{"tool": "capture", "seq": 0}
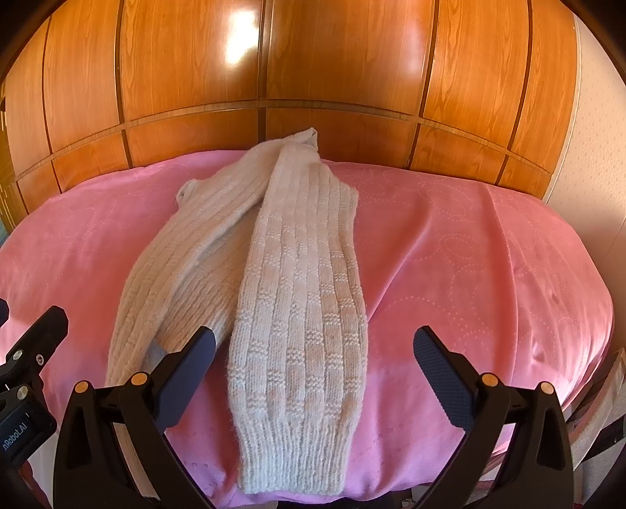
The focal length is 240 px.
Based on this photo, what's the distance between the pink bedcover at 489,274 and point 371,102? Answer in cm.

42.7 centimetres

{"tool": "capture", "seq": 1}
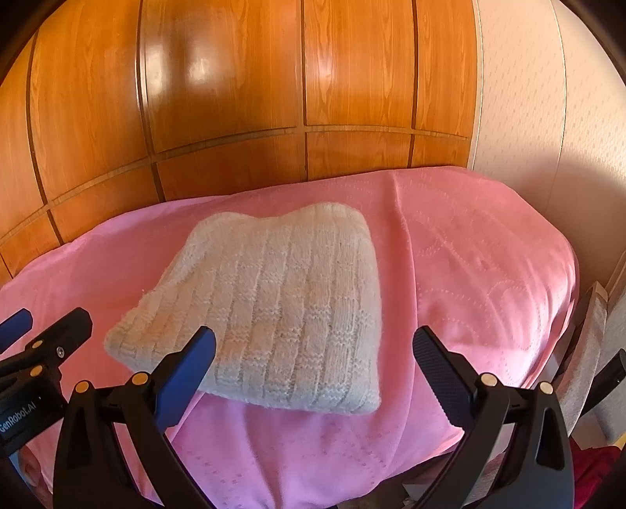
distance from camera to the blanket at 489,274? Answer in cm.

27.3 centimetres

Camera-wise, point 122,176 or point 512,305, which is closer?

point 512,305

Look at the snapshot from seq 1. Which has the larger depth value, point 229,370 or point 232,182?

point 232,182

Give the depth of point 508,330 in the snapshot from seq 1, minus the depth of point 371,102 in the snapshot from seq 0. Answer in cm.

-23.7 centimetres

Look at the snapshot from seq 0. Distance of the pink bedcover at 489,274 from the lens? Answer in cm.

25.7 centimetres

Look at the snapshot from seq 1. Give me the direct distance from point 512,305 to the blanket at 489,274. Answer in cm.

6.0 centimetres

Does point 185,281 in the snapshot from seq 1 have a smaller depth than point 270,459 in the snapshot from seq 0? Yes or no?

no

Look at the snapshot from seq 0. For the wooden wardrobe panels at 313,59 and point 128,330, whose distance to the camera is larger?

the wooden wardrobe panels at 313,59

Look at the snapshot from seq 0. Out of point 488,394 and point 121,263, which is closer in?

point 488,394

